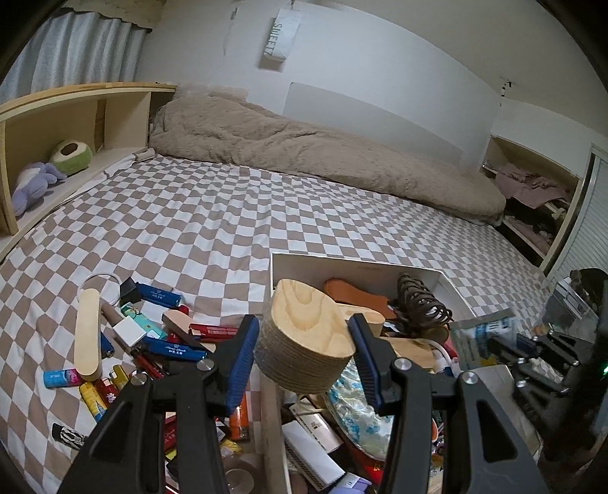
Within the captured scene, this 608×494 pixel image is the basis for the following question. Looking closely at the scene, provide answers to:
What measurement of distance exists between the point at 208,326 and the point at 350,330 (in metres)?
0.210

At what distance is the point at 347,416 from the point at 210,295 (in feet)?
0.857

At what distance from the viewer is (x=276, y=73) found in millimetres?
880

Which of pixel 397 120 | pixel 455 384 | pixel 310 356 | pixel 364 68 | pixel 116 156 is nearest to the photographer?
pixel 455 384

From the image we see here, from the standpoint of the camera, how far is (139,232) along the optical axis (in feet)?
1.255

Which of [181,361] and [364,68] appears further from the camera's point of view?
[364,68]

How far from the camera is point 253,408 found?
0.214 m

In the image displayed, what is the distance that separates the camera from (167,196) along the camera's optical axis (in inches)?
20.33

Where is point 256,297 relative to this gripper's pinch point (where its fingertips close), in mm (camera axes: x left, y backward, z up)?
(68, -222, -21)

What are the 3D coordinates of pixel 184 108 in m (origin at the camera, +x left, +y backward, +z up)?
(0.477, -0.715, 0.622)

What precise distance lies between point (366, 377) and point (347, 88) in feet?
4.263

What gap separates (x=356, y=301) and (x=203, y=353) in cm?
18.8

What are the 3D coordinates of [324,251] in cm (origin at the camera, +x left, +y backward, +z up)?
(-5.0, -50.0, 2.0)

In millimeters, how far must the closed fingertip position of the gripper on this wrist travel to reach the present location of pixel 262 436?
161

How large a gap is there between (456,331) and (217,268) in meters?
0.367

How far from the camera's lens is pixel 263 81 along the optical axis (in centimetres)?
90.1

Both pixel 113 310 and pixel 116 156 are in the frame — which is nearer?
pixel 113 310

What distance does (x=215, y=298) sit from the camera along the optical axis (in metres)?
0.326

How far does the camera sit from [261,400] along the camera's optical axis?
214 mm

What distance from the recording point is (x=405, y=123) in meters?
1.068

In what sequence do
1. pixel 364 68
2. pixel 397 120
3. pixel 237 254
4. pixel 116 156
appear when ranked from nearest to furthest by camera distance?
1. pixel 237 254
2. pixel 116 156
3. pixel 364 68
4. pixel 397 120

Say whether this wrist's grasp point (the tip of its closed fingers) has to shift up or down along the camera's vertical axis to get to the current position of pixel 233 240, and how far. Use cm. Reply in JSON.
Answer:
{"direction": "up", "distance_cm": 7.6}

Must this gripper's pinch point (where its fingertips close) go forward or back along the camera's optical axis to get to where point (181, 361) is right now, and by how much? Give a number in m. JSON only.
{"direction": "forward", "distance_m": 0.086}

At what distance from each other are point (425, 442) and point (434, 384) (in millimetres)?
28

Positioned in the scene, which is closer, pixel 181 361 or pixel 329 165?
pixel 181 361

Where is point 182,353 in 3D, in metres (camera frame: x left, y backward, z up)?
(0.133, -0.224, -0.103)

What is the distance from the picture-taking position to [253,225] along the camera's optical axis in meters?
0.519
